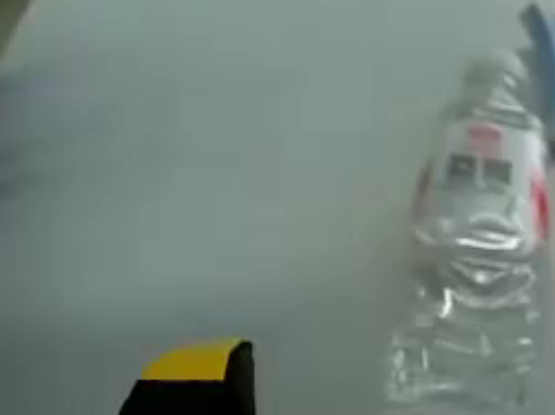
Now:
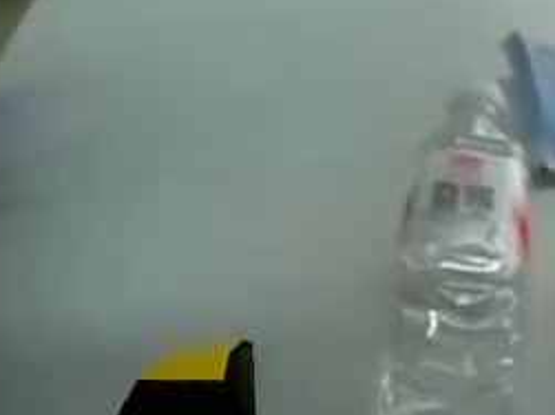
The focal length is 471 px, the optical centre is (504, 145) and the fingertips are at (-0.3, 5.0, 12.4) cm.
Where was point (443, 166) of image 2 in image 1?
[460, 138]
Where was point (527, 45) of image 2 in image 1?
[546, 16]
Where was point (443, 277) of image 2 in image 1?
[459, 253]
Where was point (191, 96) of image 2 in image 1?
[201, 71]
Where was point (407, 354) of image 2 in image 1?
[421, 332]
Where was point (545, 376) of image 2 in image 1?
out of view
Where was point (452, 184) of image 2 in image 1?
[469, 157]
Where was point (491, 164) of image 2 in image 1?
[510, 137]
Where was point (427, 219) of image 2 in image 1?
[443, 193]
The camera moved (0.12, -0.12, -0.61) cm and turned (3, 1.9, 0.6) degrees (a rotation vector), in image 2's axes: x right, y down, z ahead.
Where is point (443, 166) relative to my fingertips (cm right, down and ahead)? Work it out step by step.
Same point in image 1: (460, 138)
Lens distortion: small
Without the rotation = (460, 138) rotated by (-3, -1.9, -0.6) degrees = (444, 163)
Shift in y = 163 - 166 = -3 px, too small to triangulate
Depth by eye ≈ 19.4 cm
Right of the camera = (x - centre x) × depth / focal length = (443 - 504) × 19.4 / 471 = -2.5 cm
Down from the camera = (y - centre y) × depth / focal length = (166 - 145) × 19.4 / 471 = 0.9 cm
From the fingertips = (right, down, depth) - fingertips = (-2.5, 0.9, 19.4) - (-0.3, 5.0, 12.4) = (-2.2, -4.1, 7.0) cm
Would closing now pinch that exact spot? no
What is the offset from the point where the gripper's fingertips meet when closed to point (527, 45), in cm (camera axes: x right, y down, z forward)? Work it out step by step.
Same point in image 1: (546, 16)
Lens distortion: small
Without the rotation = (546, 16) rotated by (-3, -1.9, -0.6) degrees = (529, 42)
Shift in y = 42 - 45 = -3 px, too small to triangulate
Depth by eye ≈ 30.5 cm
Right of the camera = (x - centre x) × depth / focal length = (527 - 504) × 30.5 / 471 = 1.5 cm
Down from the camera = (y - centre y) × depth / focal length = (45 - 145) × 30.5 / 471 = -6.5 cm
From the fingertips = (right, down, depth) - fingertips = (1.5, -6.5, 30.5) - (-0.3, 5.0, 12.4) = (1.8, -11.5, 18.1) cm
Would closing now pinch that exact spot? no
